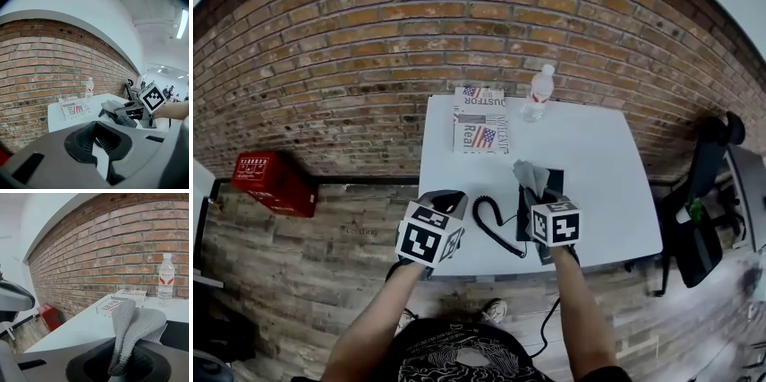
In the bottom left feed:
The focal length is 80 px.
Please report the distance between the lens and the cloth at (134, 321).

0.091 metres

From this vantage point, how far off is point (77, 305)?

0.923 metres

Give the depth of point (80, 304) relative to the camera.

0.865 metres

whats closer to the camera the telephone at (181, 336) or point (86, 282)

the telephone at (181, 336)

